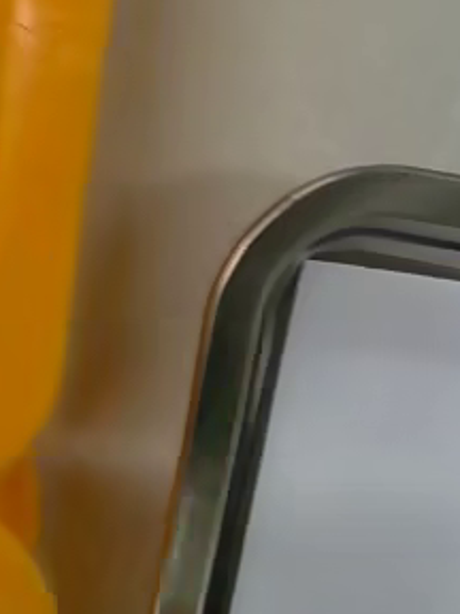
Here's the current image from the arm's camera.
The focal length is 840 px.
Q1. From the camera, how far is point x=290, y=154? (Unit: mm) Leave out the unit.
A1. 214

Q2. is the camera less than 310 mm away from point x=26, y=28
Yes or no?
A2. Yes.

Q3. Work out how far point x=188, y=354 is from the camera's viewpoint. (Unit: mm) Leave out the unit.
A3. 220

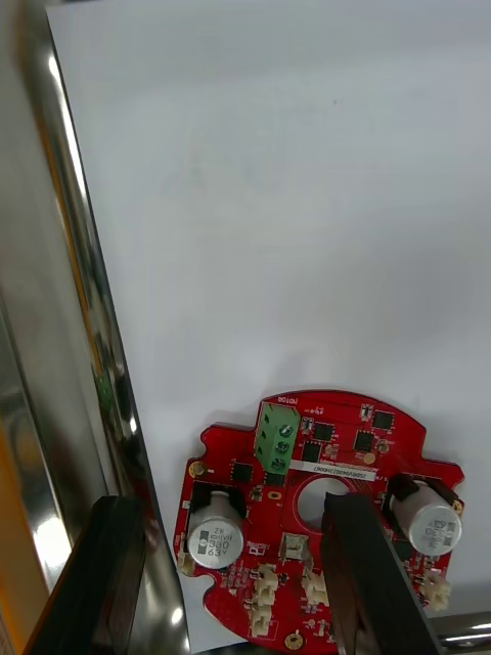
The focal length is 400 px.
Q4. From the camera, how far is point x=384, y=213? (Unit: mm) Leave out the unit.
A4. 114

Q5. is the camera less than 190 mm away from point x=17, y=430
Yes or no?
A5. Yes.

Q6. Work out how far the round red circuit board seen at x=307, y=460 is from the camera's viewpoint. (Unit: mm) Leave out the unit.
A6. 125

